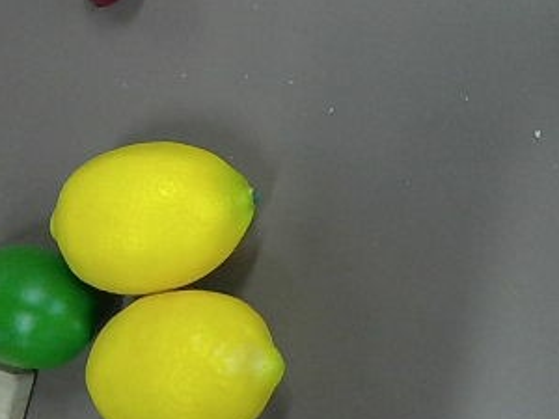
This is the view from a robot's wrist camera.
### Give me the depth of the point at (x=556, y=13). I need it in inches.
14.9

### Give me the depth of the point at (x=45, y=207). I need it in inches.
17.7

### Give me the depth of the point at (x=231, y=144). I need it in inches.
16.6

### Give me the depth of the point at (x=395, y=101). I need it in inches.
15.7

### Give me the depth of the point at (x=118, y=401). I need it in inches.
14.6

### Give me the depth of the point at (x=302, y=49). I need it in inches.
16.3

